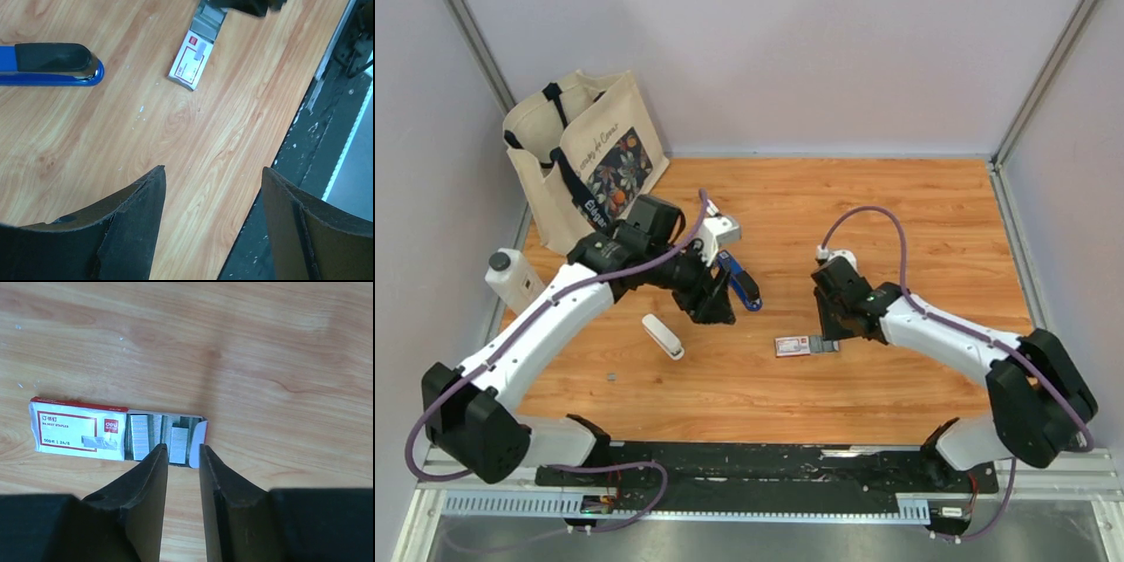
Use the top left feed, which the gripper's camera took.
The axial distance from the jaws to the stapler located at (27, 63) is 11.9 cm.
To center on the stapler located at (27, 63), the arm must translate left.
